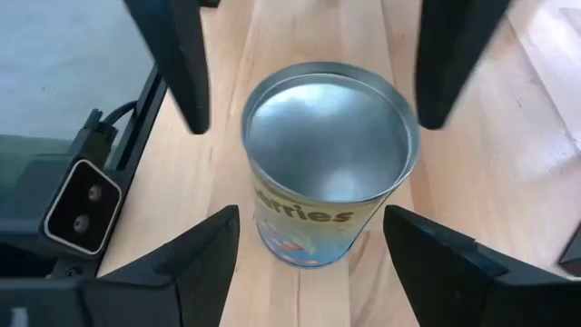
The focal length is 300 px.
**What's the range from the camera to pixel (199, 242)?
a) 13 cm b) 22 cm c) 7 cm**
c)

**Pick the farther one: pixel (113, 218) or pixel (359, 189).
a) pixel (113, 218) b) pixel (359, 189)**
a)

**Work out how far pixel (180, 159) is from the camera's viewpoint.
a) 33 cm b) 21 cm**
b)

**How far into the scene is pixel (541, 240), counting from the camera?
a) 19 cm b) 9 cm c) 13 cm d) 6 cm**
a)

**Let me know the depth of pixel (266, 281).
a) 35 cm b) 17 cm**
b)

